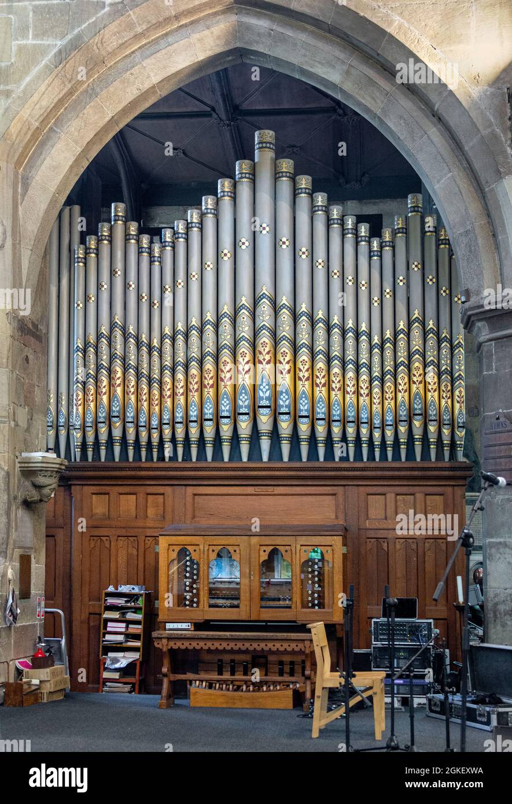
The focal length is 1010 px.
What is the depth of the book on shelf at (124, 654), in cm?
1121.9
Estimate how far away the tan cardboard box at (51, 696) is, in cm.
970.3
